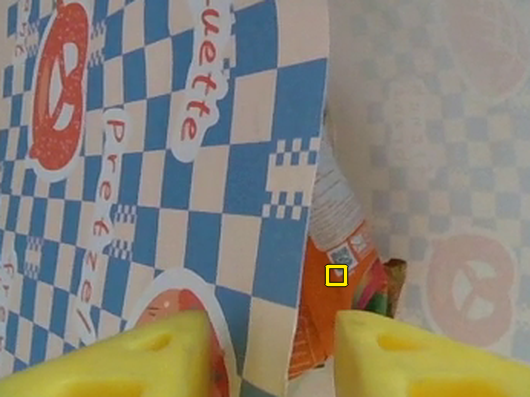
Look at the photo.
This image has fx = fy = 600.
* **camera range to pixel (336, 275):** 27.4 cm.
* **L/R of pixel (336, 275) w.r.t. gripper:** Right.
